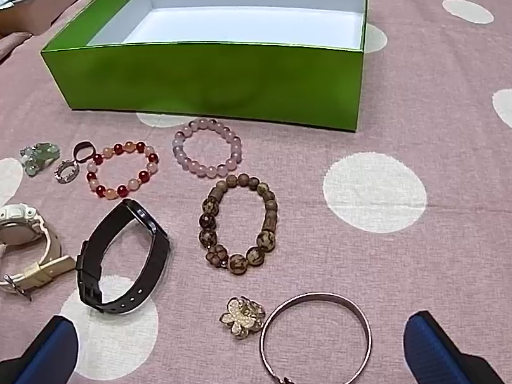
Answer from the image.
The gold flower charm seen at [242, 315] is smaller than the green box seen at [281, 20] in real life: false or true?
True.
If the black watch seen at [91, 258] is struck on the side facing away from the gold flower charm, which way does it get knocked from the camera's view, right or left?
Right.
Would you advise leaving a smaller empty area for the gold flower charm than for the green box seen at [281, 20] on a desk?
Yes.
If a gripper meant to grasp the leftmost of the black watch seen at [91, 258] or the gold flower charm in the image slipped onto the other one, which did it end up grasping?
The gold flower charm.
